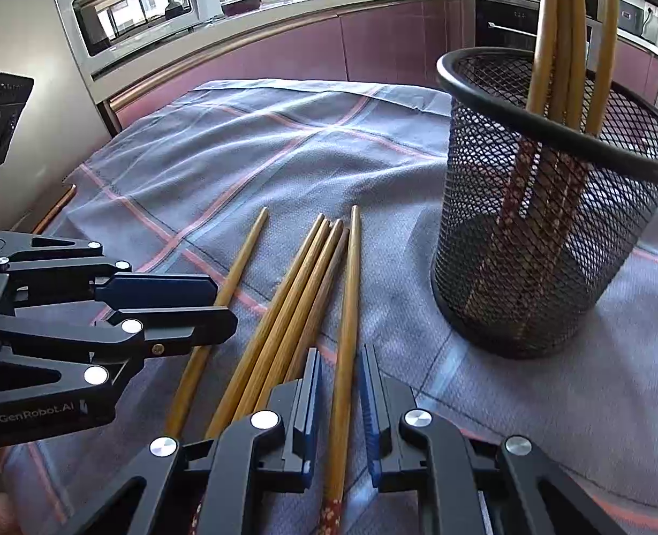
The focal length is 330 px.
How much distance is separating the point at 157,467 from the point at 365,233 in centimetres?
14.1

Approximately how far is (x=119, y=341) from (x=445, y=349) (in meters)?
0.119

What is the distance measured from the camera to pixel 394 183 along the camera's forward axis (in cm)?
18.7

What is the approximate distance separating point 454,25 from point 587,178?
2.194 meters

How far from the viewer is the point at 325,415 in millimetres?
114

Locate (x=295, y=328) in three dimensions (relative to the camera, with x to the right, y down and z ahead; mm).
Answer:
(-14, 25, 135)

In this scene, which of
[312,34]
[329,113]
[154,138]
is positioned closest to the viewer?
[329,113]

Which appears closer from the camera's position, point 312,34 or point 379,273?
point 379,273

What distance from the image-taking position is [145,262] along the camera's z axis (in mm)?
184

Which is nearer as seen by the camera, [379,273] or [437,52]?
[379,273]

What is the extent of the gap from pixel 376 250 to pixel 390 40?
1291 mm

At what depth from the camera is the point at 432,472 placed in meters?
0.059

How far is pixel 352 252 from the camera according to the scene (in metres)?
0.158

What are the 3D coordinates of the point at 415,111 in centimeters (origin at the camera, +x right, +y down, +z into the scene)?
(7.2, -13.2, 24.9)

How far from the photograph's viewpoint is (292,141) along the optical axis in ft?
0.783

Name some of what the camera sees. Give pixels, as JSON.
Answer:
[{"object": "microwave", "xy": [144, 8]}, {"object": "black mesh cup", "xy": [540, 249]}]

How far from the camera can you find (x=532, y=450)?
0.060 m

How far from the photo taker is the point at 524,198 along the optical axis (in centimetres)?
7.4
